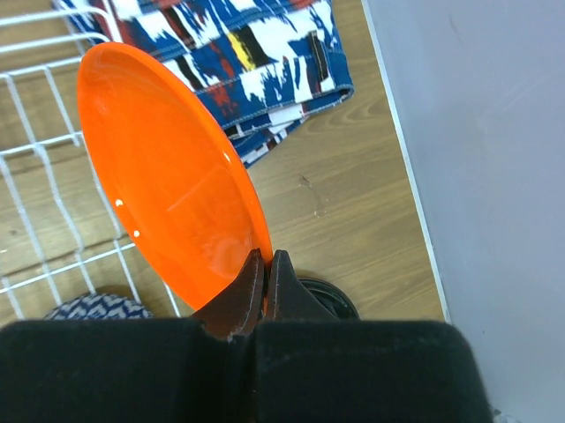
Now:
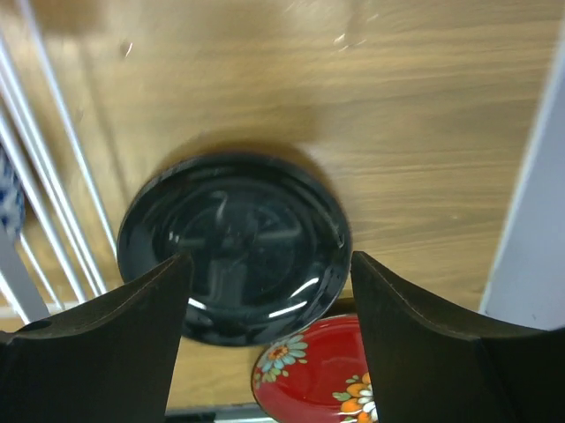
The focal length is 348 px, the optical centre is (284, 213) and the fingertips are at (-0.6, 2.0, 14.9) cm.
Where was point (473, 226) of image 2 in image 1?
[419, 284]
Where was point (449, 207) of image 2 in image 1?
[401, 278]
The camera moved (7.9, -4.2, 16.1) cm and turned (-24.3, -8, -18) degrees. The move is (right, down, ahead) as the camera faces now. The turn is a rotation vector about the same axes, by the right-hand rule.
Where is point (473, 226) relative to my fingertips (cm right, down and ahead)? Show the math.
In image 1: (419, 284)
Lens distortion: small
Without the rotation = (419, 284) rotated by (24.3, 8, 18) degrees = (468, 185)
Shift in y = 185 - 226 = -41 px
Pixels from centre = 185 - 213 = -28 px
Depth = (focal length × move down - pixels from centre × move ahead) / shift = (348 × (-4.2) - (-28) × 16.1) / (-41) = (-1461.6 - (-450.8)) / (-41) = -1010.8 / (-41) = 24.7 cm
Right of the camera = (x - centre x) × depth / focal length = (473 - 284) × 24.7 / 348 = 13.4 cm
Down from the camera = (y - centre y) × depth / focal length = (226 - 213) × 24.7 / 348 = 0.9 cm
From the fingertips = (right, down, depth) - fingertips = (13.4, 0.9, 24.7) - (-0.6, 2.0, 14.9) = (14.0, -1.1, 9.8) cm
Between the fingers? no
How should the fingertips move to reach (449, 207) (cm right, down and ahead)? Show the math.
In image 1: (401, 278)
Lens distortion: small
Without the rotation = (401, 278) rotated by (24.3, 8, 18) degrees = (452, 173)
Shift in y = 173 - 207 = -34 px
Pixels from centre = 173 - 213 = -40 px
Depth = (focal length × move down - pixels from centre × move ahead) / shift = (348 × (-4.2) - (-40) × 16.1) / (-34) = (-1461.6 - (-644)) / (-34) = -817.6 / (-34) = 24.0 cm
Right of the camera = (x - centre x) × depth / focal length = (449 - 284) × 24.0 / 348 = 11.4 cm
Down from the camera = (y - centre y) × depth / focal length = (207 - 213) × 24.0 / 348 = -0.4 cm
From the fingertips = (right, down, depth) - fingertips = (11.4, -0.4, 24.0) - (-0.6, 2.0, 14.9) = (12.0, -2.4, 9.1) cm
Between the fingers? no
